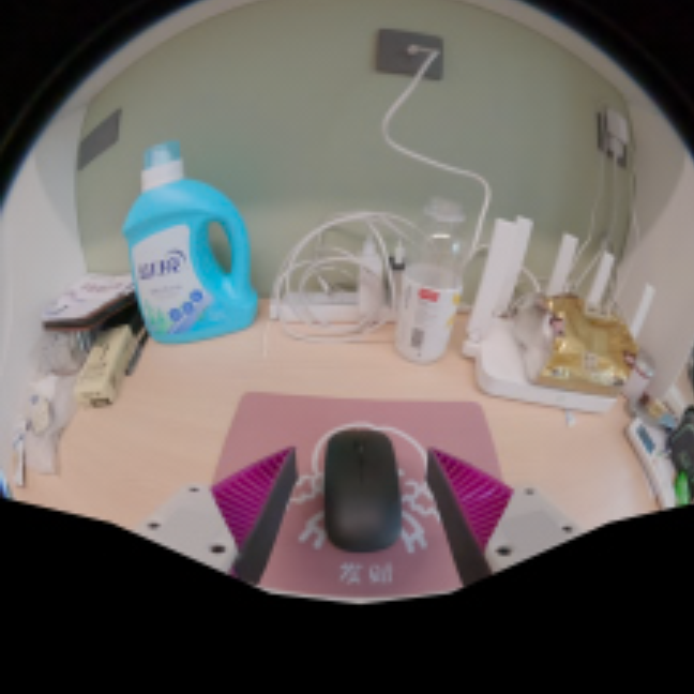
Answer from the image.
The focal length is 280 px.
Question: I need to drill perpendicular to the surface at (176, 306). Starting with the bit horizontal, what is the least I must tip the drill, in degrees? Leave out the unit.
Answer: 2

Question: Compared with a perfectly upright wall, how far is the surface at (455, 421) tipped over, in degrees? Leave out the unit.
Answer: 89

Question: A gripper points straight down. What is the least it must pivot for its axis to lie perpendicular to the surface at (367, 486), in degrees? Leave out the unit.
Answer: 6

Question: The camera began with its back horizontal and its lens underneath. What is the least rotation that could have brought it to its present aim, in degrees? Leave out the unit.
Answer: 51

